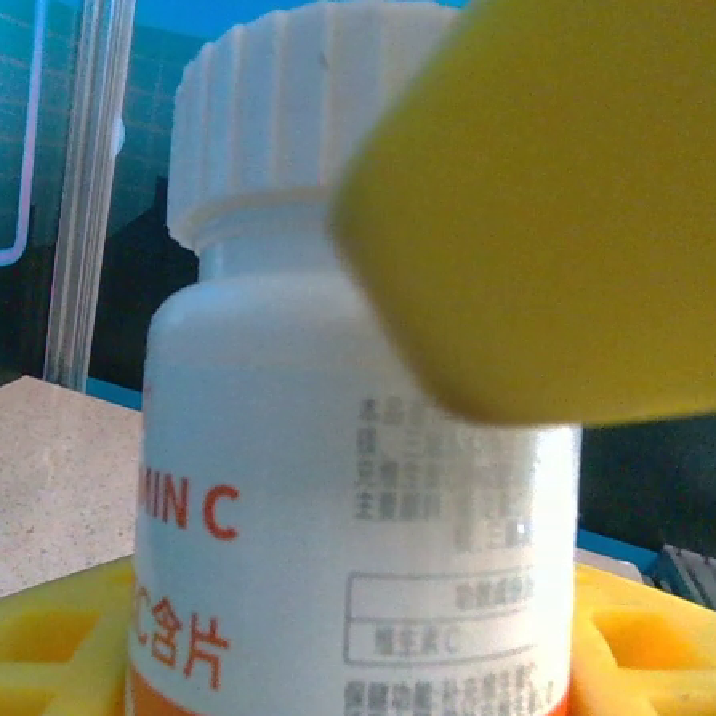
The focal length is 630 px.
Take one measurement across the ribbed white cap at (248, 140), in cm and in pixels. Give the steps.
Physical span ≈ 3.1 cm
Endpoints: (177, 238), (352, 1)
Span in pixels = sqrt((352 - 177)^2 + (238 - 1)^2) = 295 px
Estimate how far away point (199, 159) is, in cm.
6.4
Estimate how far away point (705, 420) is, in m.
0.639
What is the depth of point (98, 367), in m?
0.781
